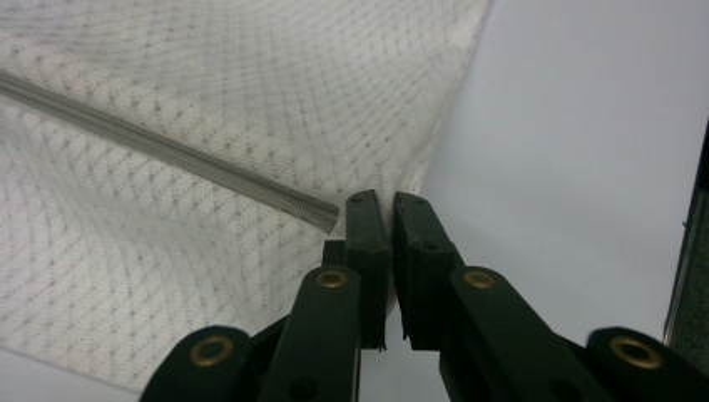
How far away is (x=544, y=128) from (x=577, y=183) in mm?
29

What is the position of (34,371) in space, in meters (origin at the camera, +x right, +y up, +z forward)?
(-0.102, -0.054, 0.115)

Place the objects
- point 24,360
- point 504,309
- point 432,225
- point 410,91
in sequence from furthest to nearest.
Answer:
point 410,91 > point 24,360 > point 432,225 > point 504,309

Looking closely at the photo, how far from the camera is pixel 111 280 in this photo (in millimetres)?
116

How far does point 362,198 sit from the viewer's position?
0.330 ft

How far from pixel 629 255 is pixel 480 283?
0.131 m

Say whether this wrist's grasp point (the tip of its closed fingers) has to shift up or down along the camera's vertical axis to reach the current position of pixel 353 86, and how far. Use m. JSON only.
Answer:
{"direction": "up", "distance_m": 0.057}

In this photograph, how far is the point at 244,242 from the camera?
117 mm

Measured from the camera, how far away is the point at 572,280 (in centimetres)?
15.1

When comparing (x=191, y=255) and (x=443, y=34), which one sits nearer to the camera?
(x=191, y=255)

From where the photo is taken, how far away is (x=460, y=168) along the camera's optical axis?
15.6 centimetres

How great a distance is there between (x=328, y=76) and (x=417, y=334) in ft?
0.400

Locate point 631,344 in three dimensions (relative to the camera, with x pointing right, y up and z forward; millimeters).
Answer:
(44, -23, 57)

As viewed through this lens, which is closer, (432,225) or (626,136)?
(432,225)

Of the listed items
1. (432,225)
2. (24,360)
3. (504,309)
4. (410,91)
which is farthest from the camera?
(410,91)

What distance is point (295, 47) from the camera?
0.543ft

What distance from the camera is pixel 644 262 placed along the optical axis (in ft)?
0.517

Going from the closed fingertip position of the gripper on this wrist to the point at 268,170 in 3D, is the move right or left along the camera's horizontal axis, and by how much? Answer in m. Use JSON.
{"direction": "left", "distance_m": 0.038}

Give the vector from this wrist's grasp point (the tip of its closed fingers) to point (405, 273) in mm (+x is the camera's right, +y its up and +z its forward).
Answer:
(3, -10, -32)

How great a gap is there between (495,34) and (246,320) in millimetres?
166

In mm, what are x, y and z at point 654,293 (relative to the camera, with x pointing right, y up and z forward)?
(130, -40, 156)

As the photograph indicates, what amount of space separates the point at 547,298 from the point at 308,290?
12.2cm

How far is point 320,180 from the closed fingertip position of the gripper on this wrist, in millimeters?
24

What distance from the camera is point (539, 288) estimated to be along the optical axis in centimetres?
14.9

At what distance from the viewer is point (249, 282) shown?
11.7 cm

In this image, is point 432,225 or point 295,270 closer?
point 432,225

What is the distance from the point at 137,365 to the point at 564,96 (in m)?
0.199
